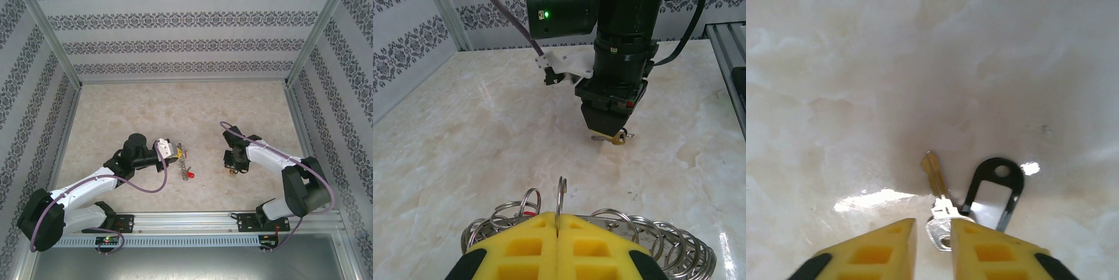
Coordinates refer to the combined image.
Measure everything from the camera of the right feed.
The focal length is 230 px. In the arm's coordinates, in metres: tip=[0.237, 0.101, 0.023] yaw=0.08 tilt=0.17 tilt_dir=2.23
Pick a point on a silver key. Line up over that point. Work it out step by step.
Silver key: at (938, 177)
Where the gripper would land: (937, 205)
Gap right in the picture: about 0.000 m
Gap up in the picture: about 0.014 m
Picture right, in the arm's axes = (cos(yaw), sin(yaw)) = (cos(0.08), sin(0.08)) = (0.997, 0.080)
Picture up, in the arm's axes = (-sin(yaw), cos(yaw)) = (-0.080, 0.997)
Move = gap right * picture right + gap up * picture up = 0.000 * (0.997, 0.080) + 0.014 * (-0.080, 0.997) = (-0.001, 0.014) m
Goal = tip + move = (0.237, 0.101) + (-0.001, 0.014) = (0.236, 0.115) m
Length of the move = sqrt((-0.001)^2 + 0.014^2) = 0.014 m
Lined up already (within 0.02 m)? 0.014 < 0.02, so yes
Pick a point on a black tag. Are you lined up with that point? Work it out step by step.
Black tag: at (993, 187)
Where the gripper would land: (937, 205)
Gap right in the picture: about 0.026 m
Gap up in the picture: about 0.011 m
Picture right, in the arm's axes = (cos(yaw), sin(yaw)) = (cos(0.08), sin(0.08)) = (0.997, 0.080)
Picture up, in the arm's axes = (-sin(yaw), cos(yaw)) = (-0.080, 0.997)
Move = gap right * picture right + gap up * picture up = 0.026 * (0.997, 0.080) + 0.011 * (-0.080, 0.997) = (0.025, 0.013) m
Goal = tip + move = (0.237, 0.101) + (0.025, 0.013) = (0.262, 0.114) m
Length of the move = sqrt(0.025^2 + 0.013^2) = 0.028 m
Lined up (within 0.02 m)? 0.028 >= 0.02, so no
